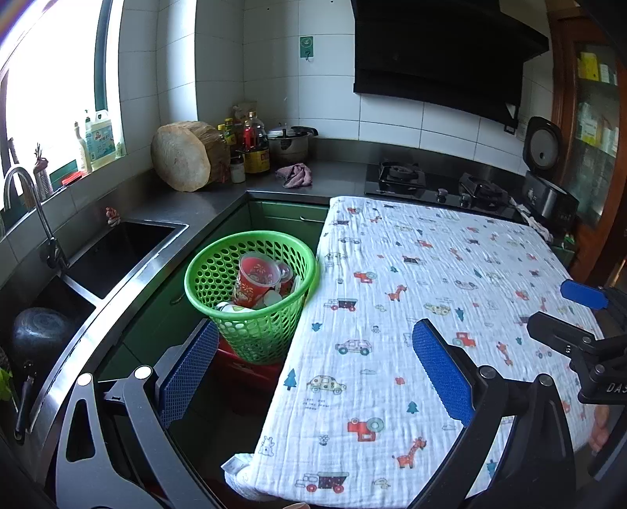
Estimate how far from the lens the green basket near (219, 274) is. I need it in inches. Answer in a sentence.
From the lens, the green basket near (219, 274) is about 21.9 in away.
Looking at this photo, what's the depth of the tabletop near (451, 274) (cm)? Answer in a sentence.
In this image, the depth of the tabletop near (451, 274) is roughly 46.5 cm.
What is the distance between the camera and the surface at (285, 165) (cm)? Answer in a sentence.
The z-distance from the camera to the surface at (285, 165) is 111.6 cm.
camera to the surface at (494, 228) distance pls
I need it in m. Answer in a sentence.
From where the picture was taken, the surface at (494, 228) is about 0.639 m away.
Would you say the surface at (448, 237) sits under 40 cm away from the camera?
No.
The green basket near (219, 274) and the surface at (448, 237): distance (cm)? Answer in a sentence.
The actual distance between the green basket near (219, 274) and the surface at (448, 237) is close to 60.5 cm.
